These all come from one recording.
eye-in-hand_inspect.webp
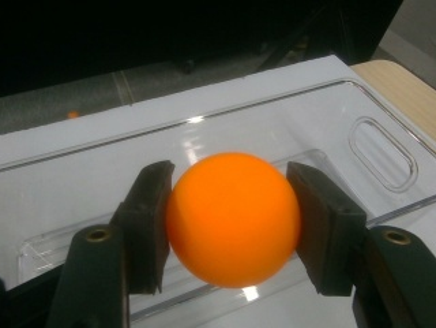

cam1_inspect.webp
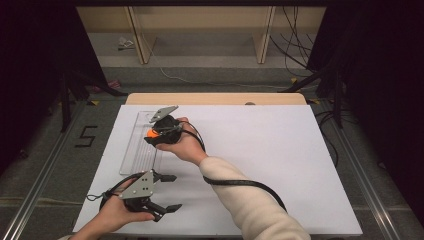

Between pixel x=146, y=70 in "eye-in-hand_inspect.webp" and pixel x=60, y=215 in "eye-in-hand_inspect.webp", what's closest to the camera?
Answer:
pixel x=60, y=215 in "eye-in-hand_inspect.webp"
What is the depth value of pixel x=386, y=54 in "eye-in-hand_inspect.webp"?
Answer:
164.1 cm
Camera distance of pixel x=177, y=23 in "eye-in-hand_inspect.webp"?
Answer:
117.0 cm
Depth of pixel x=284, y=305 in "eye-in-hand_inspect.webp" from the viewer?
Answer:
18.7 cm
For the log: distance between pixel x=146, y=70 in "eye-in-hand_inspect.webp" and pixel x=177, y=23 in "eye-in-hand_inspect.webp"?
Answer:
29.5 cm
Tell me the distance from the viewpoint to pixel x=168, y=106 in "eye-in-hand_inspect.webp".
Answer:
29.3 cm
